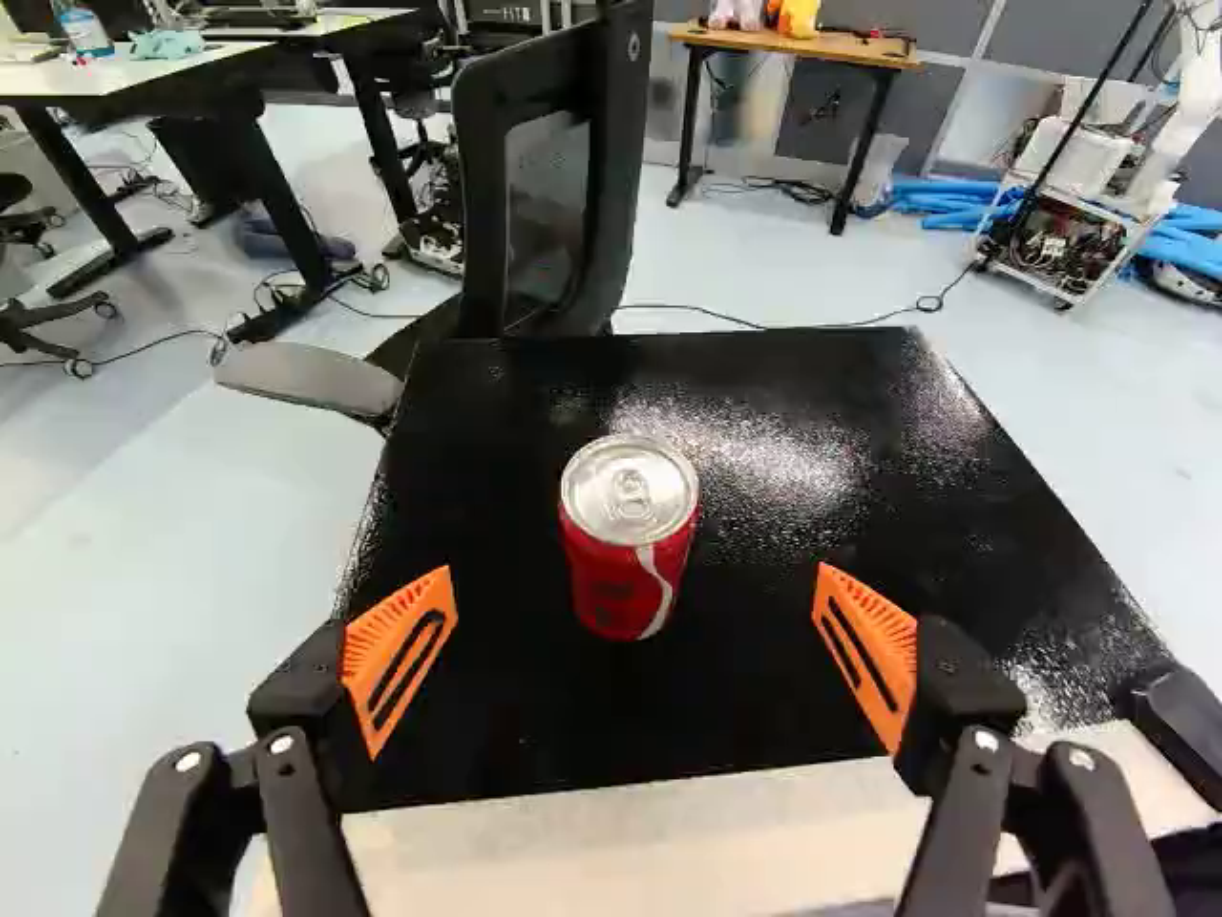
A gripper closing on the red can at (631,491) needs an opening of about 5.2cm.
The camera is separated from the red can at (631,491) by 18.6cm.
